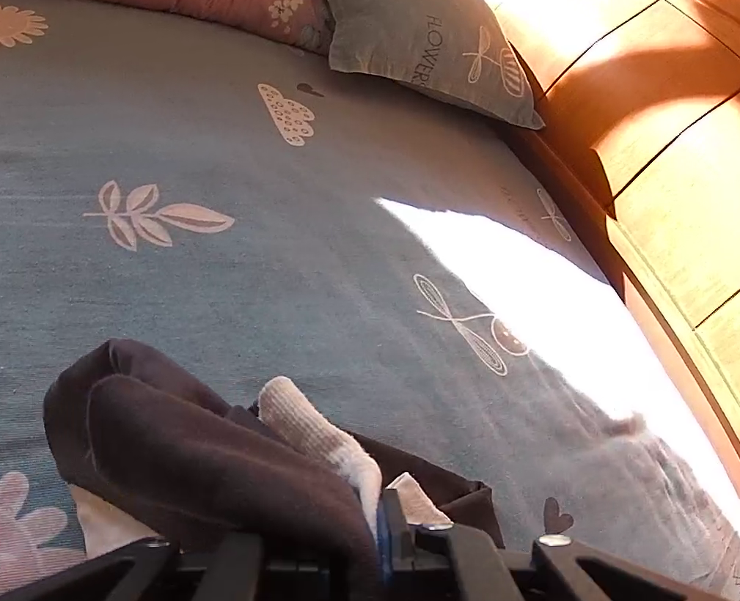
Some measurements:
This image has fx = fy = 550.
[request] Guess how far the point at (105, 100) is from the lens. Use cm.
[reply] 47.7 cm, roughly.
[request] What's farther from the viewpoint: the point at (250, 116) or the point at (237, 212)?
[reply] Farther: the point at (250, 116)
[request] Please compute the straight-line distance between the point at (75, 213) and the point at (250, 116). Use cm.
[reply] It comes to 27.0 cm.
[request] What depth would a depth sensor at the camera report for the point at (24, 398), in cm?
[reply] Its depth is about 26.1 cm.
[request] What distance separates the point at (237, 212) from the point at (105, 100), in cm?
[reply] roughly 19.7 cm
